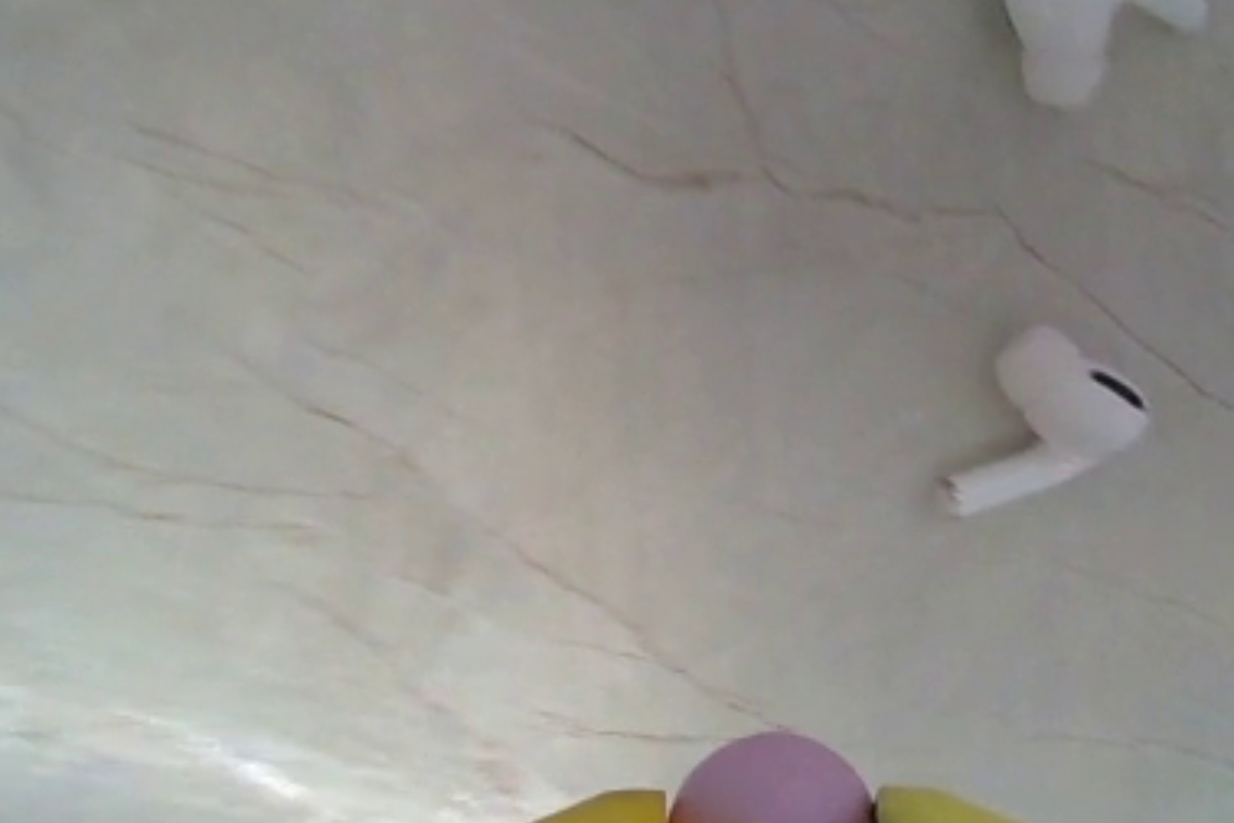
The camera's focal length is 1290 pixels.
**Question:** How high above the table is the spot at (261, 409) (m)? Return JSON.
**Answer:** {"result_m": 0.000}

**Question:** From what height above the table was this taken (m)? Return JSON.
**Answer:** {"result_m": 0.183}

